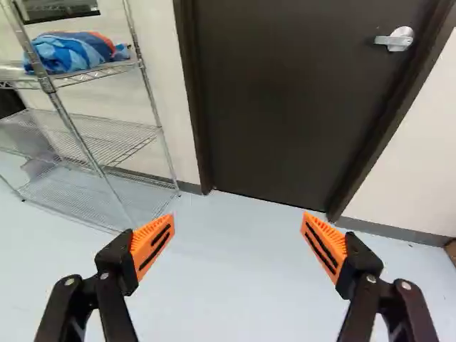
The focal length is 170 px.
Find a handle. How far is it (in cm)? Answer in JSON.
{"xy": [395, 39], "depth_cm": 53.8}
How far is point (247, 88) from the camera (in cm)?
77.9
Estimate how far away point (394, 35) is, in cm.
54.3
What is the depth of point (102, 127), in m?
1.040
